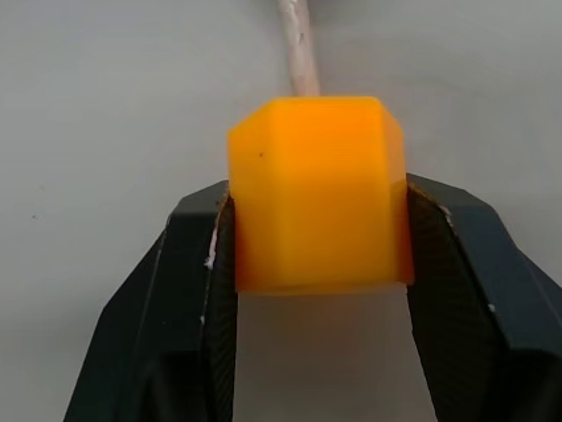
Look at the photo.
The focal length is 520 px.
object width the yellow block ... 0.028 meters.
